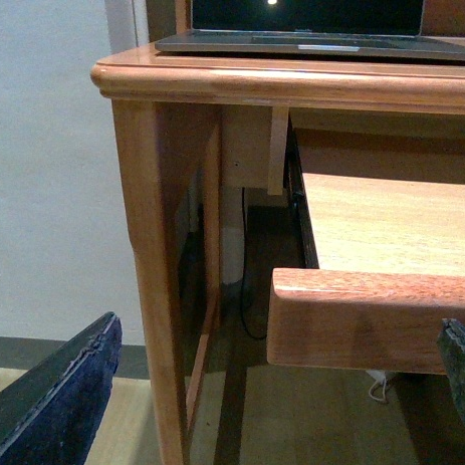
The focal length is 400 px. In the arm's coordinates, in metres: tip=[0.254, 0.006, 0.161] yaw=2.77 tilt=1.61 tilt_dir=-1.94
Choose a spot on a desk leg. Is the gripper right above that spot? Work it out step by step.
Desk leg: pixel (155, 251)
Spot straight below the gripper: (266, 462)
Gap right in the picture ≈ -0.092 m
Gap up in the picture ≈ 0.266 m
Picture right, in the arm's axes = (cos(yaw), sin(yaw)) = (cos(2.77), sin(2.77)) = (-0.932, 0.363)
Picture up, in the arm's axes = (-sin(yaw), cos(yaw)) = (-0.363, -0.932)
Move = gap right × picture right + gap up × picture up = -0.092 × (-0.932, 0.363) + 0.266 × (-0.363, -0.932) = (-0.011, -0.281) m
Goal = tip + move = (0.254, 0.006) + (-0.011, -0.281) = (0.243, -0.275) m
Distance to move = √((-0.011)² + (-0.281)²) = 0.281 m
Lined up (within 0.02 m)? 0.281 ≥ 0.02, so no
